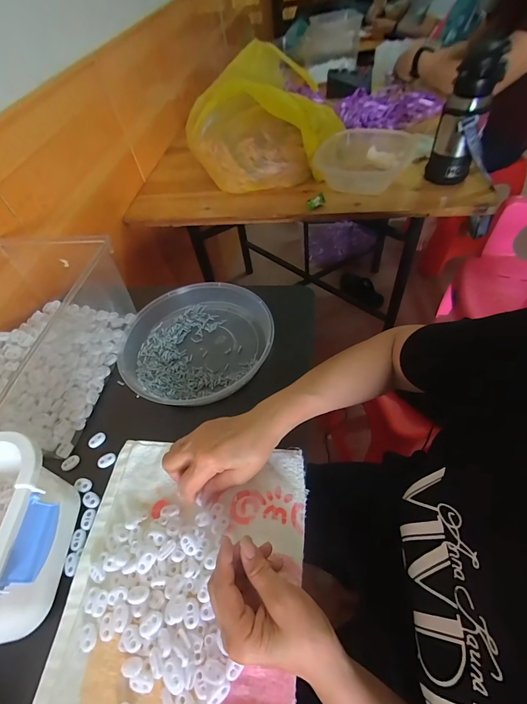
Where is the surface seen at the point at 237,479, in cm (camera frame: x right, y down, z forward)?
(-2.8, 13.7, 34.3)

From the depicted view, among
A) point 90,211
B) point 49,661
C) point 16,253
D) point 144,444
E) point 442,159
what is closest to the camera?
point 49,661

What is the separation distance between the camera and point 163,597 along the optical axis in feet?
1.026

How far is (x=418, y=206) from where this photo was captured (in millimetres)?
750

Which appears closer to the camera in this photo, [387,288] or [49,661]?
[49,661]

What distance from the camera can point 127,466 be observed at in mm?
413

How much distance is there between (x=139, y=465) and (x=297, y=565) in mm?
226

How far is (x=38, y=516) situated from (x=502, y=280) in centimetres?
148.7

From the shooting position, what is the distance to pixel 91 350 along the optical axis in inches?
21.23

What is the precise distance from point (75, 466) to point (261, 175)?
0.730m

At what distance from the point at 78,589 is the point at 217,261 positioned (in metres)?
1.619

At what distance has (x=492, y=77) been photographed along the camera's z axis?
63.3cm

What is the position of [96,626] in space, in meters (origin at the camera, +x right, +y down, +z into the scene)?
(-0.166, 0.273, 0.311)

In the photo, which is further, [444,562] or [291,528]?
[291,528]

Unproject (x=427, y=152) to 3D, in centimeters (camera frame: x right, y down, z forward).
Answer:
(43.3, -52.3, 89.3)

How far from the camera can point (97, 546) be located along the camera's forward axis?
1.169 ft

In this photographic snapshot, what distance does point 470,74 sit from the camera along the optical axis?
653 millimetres

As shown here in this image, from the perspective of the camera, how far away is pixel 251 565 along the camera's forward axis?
0.920ft

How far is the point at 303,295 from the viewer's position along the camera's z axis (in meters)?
1.565

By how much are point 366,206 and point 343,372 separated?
0.530m

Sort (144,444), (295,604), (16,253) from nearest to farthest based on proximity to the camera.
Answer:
(295,604) < (144,444) < (16,253)

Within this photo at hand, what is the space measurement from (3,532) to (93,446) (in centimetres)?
17.3

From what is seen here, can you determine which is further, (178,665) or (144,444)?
(144,444)
